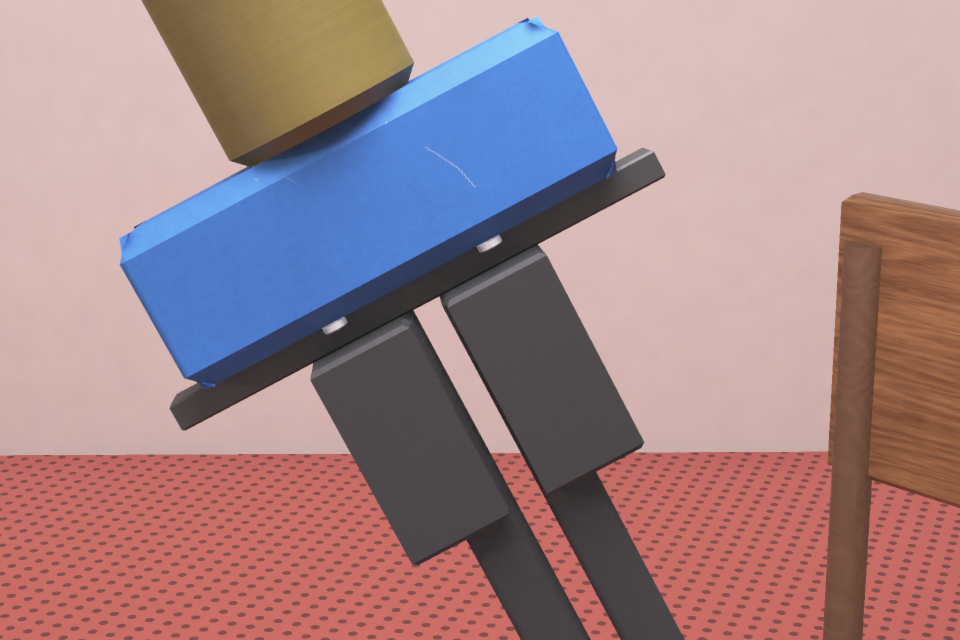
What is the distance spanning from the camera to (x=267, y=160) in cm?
34.3

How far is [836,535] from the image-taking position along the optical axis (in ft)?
4.12

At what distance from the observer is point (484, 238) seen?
0.35m

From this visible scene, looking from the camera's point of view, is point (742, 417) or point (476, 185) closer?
point (476, 185)

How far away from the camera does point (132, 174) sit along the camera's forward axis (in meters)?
2.90

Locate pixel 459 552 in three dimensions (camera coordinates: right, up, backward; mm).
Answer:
(-31, -346, -2668)

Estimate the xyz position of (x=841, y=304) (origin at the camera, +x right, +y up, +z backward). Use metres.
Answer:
(0.245, 0.011, -1.214)

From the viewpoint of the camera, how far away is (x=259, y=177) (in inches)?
13.45

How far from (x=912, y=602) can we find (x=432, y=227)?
2278 mm

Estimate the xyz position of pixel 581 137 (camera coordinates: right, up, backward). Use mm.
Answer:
(19, 35, -342)

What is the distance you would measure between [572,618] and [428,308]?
8.564 ft

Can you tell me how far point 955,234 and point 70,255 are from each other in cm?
204.7

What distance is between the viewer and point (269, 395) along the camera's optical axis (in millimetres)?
3017

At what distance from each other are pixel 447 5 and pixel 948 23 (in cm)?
78.8

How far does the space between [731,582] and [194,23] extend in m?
2.31

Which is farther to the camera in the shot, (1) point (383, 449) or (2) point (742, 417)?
(2) point (742, 417)

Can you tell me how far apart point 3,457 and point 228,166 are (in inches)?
25.42

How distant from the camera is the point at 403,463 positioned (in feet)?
1.14

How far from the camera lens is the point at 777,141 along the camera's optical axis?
9.437 feet

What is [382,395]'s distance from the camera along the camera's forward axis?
34.5 centimetres
